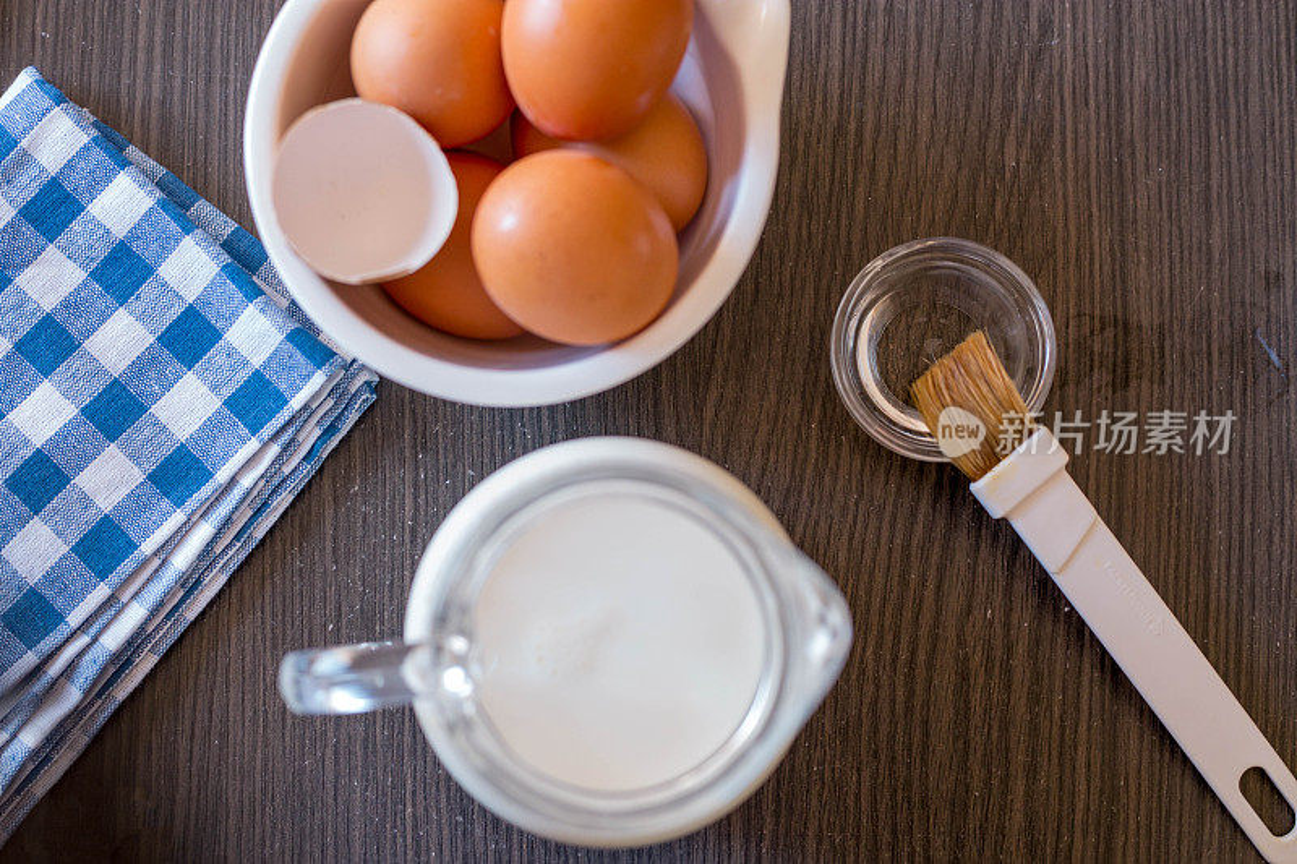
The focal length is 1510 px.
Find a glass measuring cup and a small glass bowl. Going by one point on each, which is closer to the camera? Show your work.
Glass measuring cup: pixel (456, 642), depth ≈ 36.5 cm
Small glass bowl: pixel (929, 328), depth ≈ 47.0 cm
Comparison: 36.5 < 47.0
Closer to the camera: glass measuring cup
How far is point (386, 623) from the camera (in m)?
0.453
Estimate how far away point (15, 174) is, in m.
0.445
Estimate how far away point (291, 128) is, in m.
0.389
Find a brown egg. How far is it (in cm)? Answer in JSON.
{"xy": [574, 250], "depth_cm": 37.3}
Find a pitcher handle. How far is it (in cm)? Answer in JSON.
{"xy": [372, 675], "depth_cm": 36.3}
